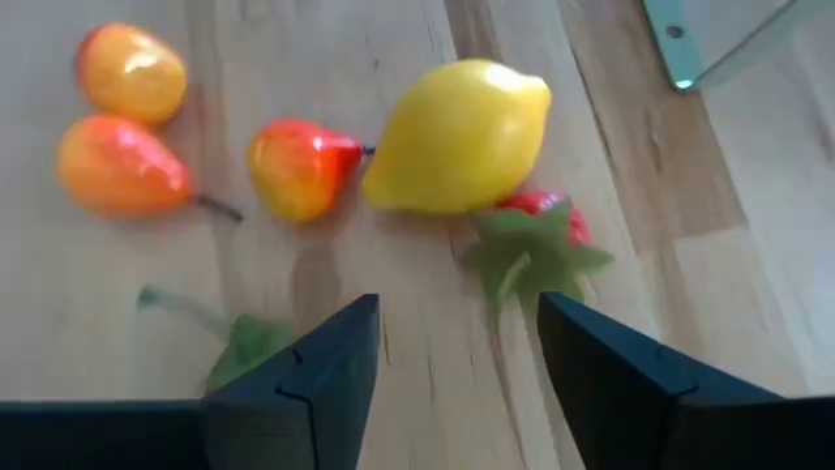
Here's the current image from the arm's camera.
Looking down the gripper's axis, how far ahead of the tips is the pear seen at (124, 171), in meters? 0.025 meters.
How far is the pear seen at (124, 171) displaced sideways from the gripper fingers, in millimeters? Left 99 millimeters.
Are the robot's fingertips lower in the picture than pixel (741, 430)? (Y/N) N.
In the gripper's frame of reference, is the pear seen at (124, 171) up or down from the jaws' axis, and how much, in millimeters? Up 30 millimeters.
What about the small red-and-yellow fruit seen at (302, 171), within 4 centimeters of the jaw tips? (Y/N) N.
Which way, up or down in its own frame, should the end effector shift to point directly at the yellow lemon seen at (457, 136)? Up.
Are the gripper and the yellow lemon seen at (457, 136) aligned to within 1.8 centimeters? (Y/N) N.
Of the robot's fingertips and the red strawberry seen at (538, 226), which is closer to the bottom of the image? The robot's fingertips.
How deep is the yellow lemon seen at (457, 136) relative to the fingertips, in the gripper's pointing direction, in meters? 0.022 meters.
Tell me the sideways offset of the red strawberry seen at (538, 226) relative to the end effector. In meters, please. Right 0.023 meters.
